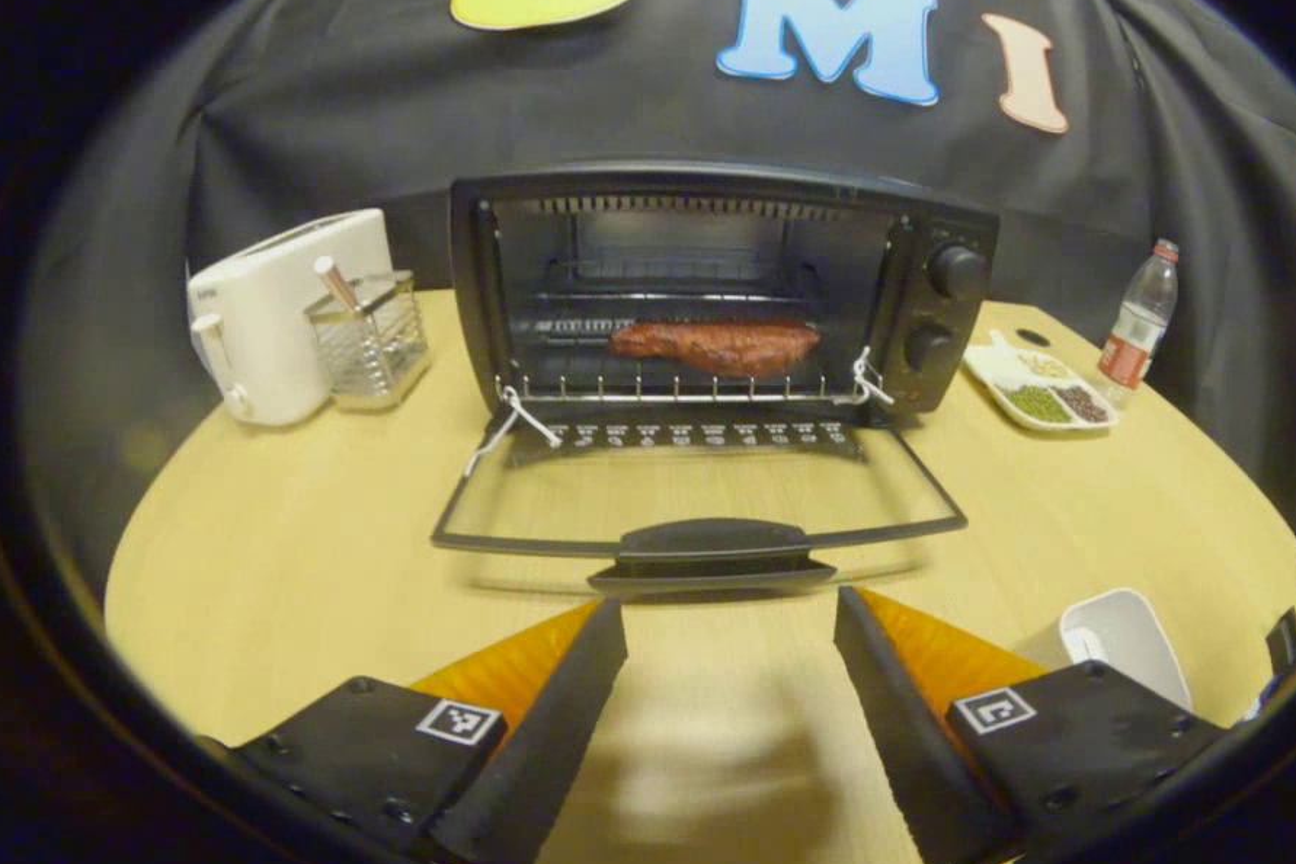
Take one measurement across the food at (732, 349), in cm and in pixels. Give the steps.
Real size: about 14.0 cm
Opposite edges: (610, 349), (810, 349)
Apparent size = 810 - 610 = 200 px
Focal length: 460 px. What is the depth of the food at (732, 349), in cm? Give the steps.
Distance from the camera = focal length * real size / apparent size = 460 * 14.0 / 200 = 32.2 cm
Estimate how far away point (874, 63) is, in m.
0.511
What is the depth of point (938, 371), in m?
0.327
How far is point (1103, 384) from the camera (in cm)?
43.1
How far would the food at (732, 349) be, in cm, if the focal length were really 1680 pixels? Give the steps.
Distance from the camera = focal length * real size / apparent size = 1680 * 14.0 / 200 = 117.6 cm
